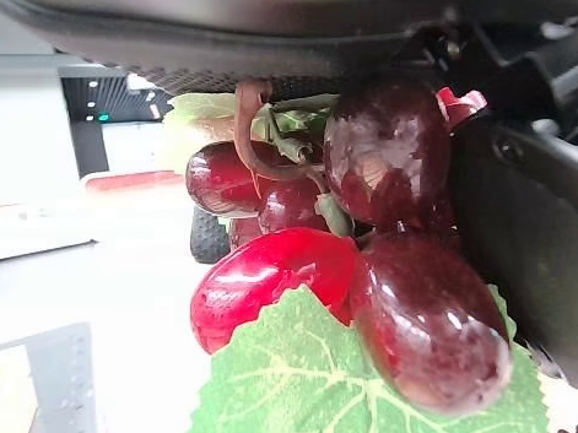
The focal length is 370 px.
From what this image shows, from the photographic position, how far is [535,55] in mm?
51

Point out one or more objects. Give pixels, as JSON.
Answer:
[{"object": "green leaf", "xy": [369, 418]}]

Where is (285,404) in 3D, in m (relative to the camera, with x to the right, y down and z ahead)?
(-0.001, 0.033, 0.067)

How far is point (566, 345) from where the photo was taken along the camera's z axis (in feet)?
0.217

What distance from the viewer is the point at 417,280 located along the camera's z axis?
65 millimetres

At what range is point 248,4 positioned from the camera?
50 mm

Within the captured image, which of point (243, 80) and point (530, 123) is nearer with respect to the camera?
point (530, 123)

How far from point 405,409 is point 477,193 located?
0.041m

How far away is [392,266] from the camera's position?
0.220 feet

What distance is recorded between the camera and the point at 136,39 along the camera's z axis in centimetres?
5.6

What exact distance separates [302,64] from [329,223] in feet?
0.121

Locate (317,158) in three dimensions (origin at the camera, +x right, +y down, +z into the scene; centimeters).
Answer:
(0.7, -1.4, 8.9)

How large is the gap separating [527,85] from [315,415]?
6.2 centimetres

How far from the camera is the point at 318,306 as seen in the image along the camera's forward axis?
0.233 ft

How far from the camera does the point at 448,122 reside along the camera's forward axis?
71mm

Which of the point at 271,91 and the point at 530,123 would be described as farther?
the point at 271,91
